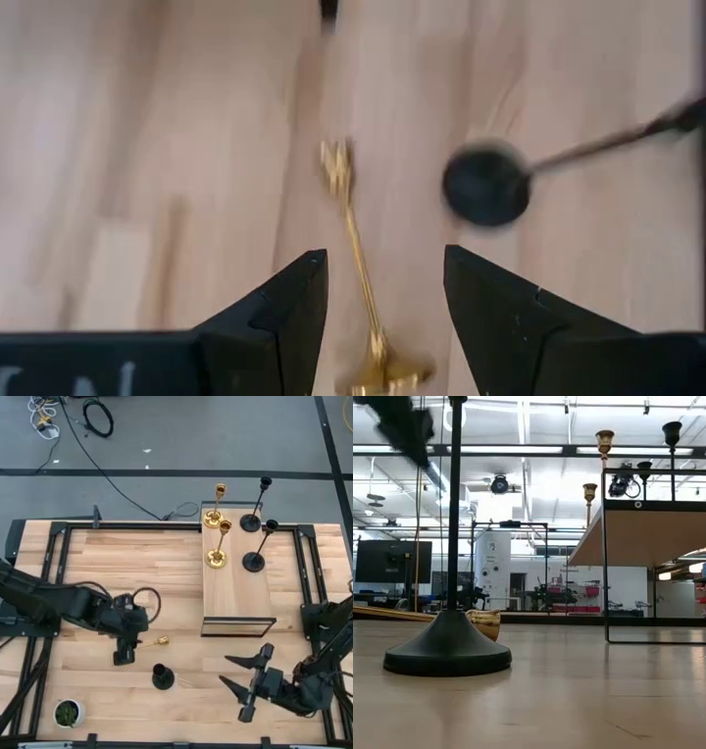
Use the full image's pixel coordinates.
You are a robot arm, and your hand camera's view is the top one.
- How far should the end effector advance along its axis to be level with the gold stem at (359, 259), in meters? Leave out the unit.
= 0.143
